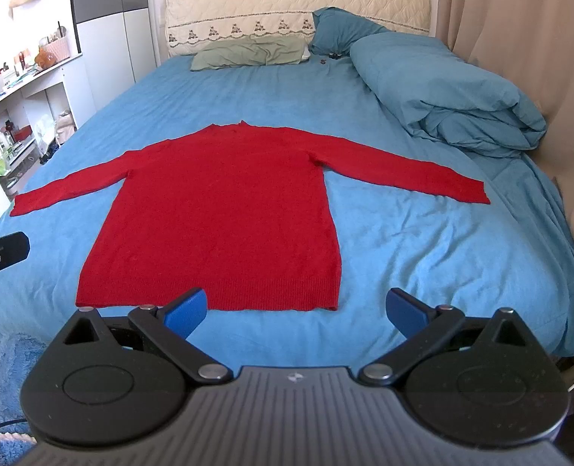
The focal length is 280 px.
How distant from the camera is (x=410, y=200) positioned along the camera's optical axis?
1.733 feet

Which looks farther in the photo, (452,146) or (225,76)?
(225,76)

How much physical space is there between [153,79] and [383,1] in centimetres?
147.8

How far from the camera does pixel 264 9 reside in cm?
133.5

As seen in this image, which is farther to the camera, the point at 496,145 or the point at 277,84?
the point at 277,84

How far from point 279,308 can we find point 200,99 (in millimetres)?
914

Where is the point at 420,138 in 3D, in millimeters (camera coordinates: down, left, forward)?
(-264, -376, 691)

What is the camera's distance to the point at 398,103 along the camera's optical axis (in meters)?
0.70

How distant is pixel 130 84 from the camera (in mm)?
1365

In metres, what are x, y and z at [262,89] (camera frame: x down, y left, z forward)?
(-0.563, 0.099, 0.996)

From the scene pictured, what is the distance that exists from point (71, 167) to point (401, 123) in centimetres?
100.2

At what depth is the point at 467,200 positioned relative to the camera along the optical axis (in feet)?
1.75

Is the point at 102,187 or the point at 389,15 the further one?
the point at 389,15

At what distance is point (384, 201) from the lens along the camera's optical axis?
1.724ft

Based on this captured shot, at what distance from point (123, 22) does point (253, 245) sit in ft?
5.61

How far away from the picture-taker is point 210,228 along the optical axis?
17.53 inches

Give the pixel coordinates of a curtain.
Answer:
[516,41]

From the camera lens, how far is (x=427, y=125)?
661mm
